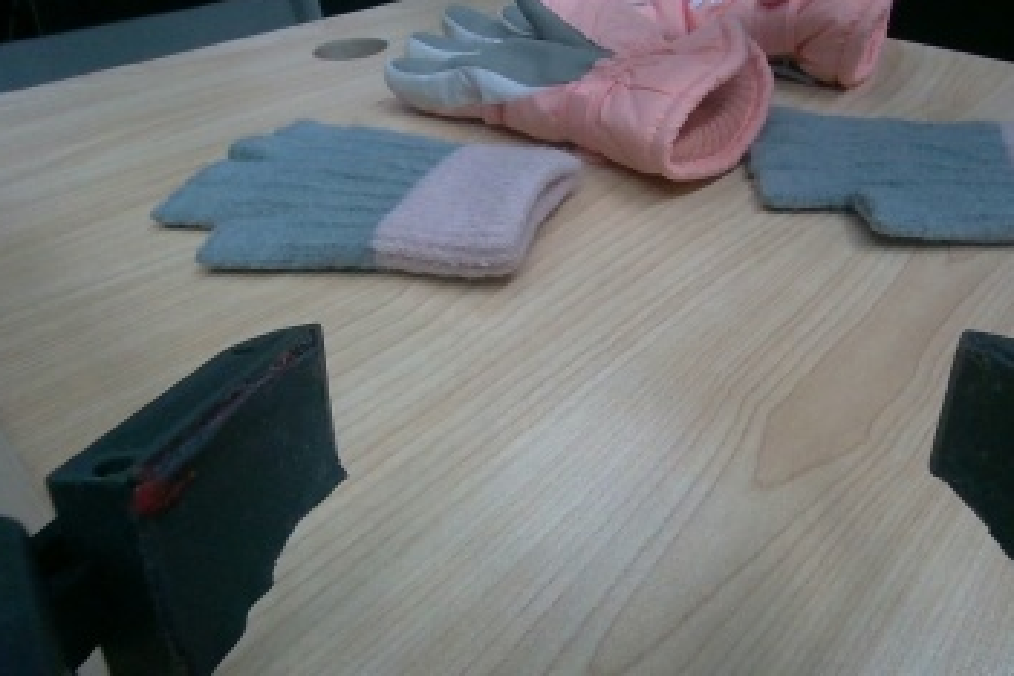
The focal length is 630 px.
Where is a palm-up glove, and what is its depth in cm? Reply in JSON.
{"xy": [663, 105], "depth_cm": 24.3}
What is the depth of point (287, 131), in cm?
29.4
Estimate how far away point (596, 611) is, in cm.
12.9
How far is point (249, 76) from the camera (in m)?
0.387
